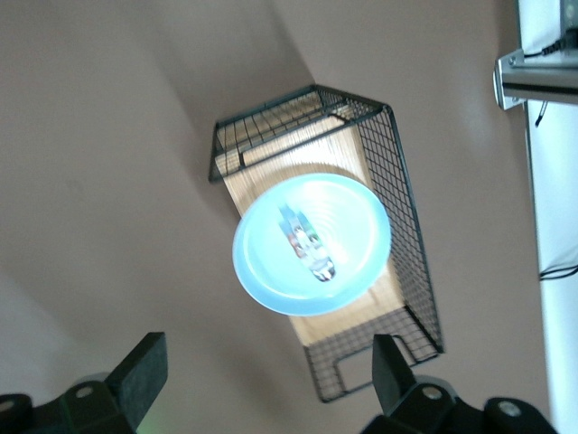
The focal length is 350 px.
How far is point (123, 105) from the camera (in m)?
0.467
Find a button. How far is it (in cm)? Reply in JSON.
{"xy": [307, 242], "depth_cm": 37.5}
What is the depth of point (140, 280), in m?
0.578
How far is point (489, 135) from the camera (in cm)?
57.7
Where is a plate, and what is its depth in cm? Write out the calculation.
Location: (270, 272)
Opposite edges: (256, 300), (368, 188)
Size in pixels = sqrt((368 - 256)^2 + (300 - 188)^2) = 158 px
True size: about 18.3 cm
Depth = focal length * true size / size in pixels = 350 * 18.3 / 158 = 40.5 cm
